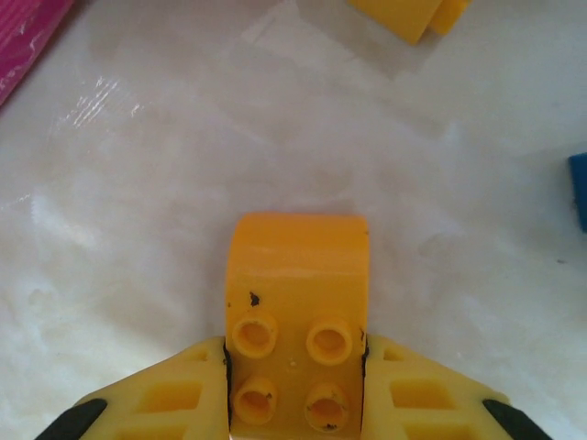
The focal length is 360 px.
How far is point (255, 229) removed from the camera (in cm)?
8.6

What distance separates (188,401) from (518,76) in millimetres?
102

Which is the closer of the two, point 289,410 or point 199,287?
point 289,410

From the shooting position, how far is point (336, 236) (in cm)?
8.3

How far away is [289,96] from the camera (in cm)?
9.2

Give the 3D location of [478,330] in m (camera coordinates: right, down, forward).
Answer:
(0.049, 0.028, 0.095)

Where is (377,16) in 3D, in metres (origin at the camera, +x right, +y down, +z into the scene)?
(0.019, -0.048, 0.083)

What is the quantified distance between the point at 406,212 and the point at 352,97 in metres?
0.032

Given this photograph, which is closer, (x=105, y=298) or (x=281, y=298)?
(x=281, y=298)

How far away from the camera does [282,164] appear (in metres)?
0.095

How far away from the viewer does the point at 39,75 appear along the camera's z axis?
0.327 feet

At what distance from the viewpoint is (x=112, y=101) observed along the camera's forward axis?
0.098 metres

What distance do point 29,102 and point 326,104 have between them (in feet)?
0.275

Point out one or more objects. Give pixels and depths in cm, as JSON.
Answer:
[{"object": "blue lego", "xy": [579, 206], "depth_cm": 8.7}, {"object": "marble table", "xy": [165, 147], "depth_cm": 9.8}, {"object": "snack bag", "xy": [23, 41], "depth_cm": 8.6}, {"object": "orange-yellow lego", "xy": [295, 293], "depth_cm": 7.8}]

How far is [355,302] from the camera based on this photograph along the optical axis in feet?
0.253

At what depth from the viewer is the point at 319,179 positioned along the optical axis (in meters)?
0.094

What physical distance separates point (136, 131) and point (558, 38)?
0.107 m
